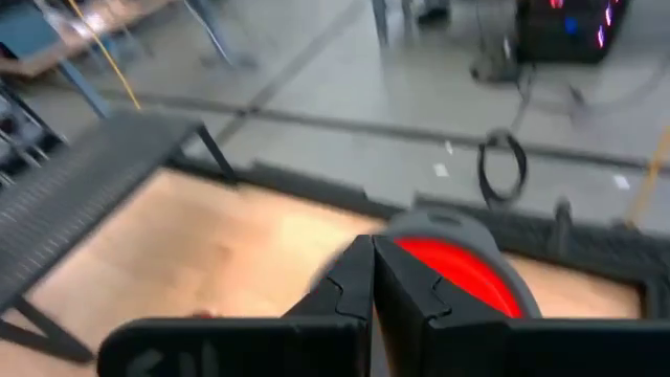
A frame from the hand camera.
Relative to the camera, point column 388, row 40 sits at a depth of 2.8 meters.
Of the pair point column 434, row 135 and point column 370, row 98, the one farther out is point column 370, row 98.
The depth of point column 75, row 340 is 0.4 meters.
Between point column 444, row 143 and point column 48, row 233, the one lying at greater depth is point column 444, row 143.
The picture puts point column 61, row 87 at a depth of 2.8 meters.
